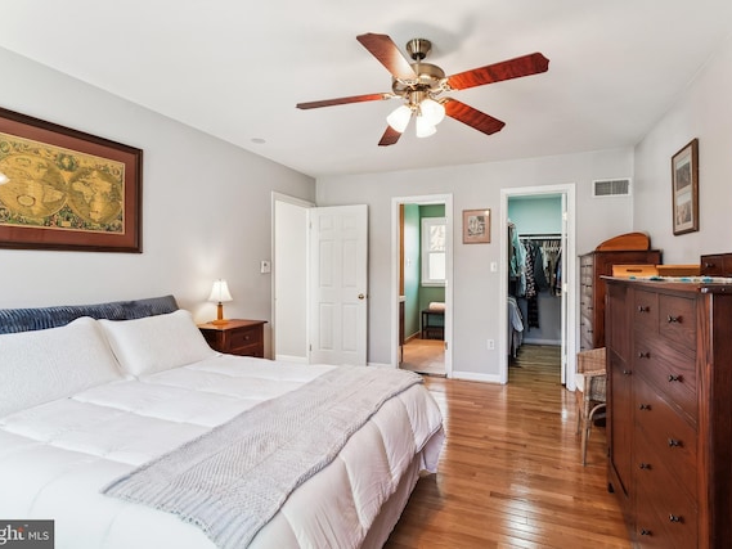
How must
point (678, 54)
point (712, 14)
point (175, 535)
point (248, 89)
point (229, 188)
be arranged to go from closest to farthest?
point (175, 535) < point (712, 14) < point (678, 54) < point (248, 89) < point (229, 188)

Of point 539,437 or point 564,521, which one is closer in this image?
point 564,521

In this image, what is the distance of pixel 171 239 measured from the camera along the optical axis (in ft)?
10.5

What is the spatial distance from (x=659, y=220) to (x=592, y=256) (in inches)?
22.4

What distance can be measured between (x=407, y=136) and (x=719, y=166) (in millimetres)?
2265

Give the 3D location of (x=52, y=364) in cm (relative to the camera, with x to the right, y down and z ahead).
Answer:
(-154, 44, 195)

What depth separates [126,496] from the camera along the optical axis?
1066 mm

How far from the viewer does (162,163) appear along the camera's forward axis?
3.13 metres

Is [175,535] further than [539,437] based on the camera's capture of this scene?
No

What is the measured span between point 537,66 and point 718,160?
133 centimetres

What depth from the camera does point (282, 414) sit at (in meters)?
1.61

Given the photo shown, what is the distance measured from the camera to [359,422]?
62.9 inches

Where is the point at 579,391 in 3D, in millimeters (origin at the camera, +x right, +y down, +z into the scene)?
(1574, 862, 2793)

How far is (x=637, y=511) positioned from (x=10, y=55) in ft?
12.9

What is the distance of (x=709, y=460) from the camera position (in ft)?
3.00

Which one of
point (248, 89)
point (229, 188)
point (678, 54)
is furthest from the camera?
point (229, 188)

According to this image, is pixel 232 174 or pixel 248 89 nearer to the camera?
pixel 248 89

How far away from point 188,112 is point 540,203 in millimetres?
5291

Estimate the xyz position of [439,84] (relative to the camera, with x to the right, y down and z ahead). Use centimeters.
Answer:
(38, -98, 198)

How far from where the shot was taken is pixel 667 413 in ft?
4.02

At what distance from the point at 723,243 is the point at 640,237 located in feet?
4.42

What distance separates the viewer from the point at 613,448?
6.80ft

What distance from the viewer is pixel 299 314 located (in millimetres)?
5220
